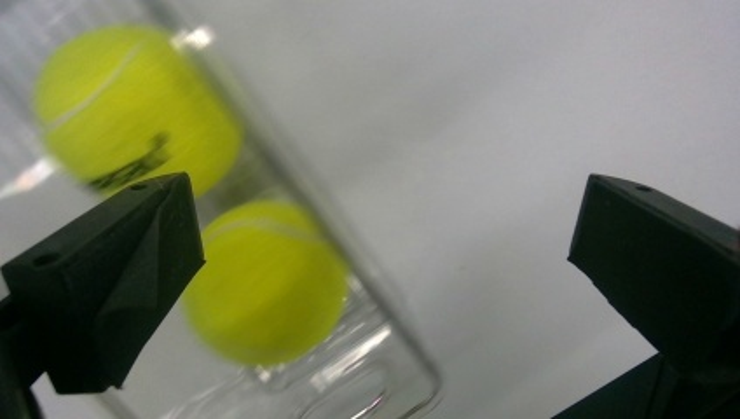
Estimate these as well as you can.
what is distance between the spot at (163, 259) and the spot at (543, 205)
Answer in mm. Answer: 183
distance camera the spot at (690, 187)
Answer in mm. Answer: 203
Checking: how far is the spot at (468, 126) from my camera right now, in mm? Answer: 190
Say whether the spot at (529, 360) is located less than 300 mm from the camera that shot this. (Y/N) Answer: Y
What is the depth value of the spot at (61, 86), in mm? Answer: 128
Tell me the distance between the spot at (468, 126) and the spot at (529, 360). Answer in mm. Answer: 137
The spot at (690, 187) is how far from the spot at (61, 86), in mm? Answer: 291
